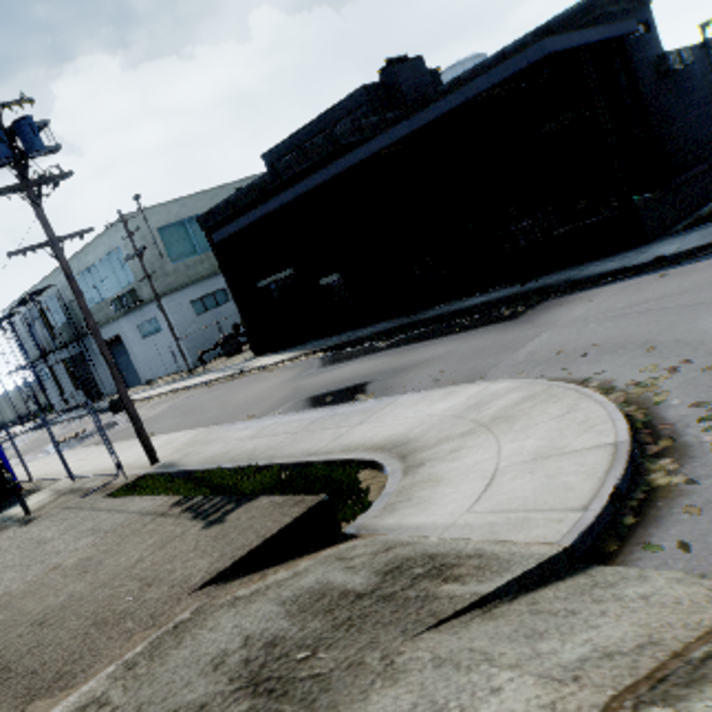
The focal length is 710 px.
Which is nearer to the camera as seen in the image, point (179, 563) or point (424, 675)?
point (424, 675)

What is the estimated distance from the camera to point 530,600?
539cm

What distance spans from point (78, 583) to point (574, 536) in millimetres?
6057

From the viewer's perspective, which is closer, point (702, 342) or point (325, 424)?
point (702, 342)

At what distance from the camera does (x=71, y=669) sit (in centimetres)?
613

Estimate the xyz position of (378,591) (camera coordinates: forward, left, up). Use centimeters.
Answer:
(592, -17, -202)

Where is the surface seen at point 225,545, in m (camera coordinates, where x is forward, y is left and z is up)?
(7.90, 1.52, -2.21)

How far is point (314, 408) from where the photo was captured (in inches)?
687

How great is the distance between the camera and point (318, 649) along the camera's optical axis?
5000mm

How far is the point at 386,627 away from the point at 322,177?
21851mm

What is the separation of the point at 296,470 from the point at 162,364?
1381 inches

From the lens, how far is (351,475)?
10572mm

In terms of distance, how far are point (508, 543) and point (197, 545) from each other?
375cm

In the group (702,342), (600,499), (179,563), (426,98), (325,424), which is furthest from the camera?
(426,98)

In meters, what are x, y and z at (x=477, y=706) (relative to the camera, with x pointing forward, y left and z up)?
(3.86, -0.66, -1.95)

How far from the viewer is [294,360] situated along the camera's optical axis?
1113 inches

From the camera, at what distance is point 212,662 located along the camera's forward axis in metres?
5.34

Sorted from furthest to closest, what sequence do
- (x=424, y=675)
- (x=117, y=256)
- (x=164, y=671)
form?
(x=117, y=256) → (x=164, y=671) → (x=424, y=675)

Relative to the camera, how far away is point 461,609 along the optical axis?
520 cm

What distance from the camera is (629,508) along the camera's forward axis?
690 centimetres

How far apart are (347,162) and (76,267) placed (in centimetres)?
2988

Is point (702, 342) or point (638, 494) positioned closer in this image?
point (638, 494)

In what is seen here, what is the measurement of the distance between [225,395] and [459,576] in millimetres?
21431
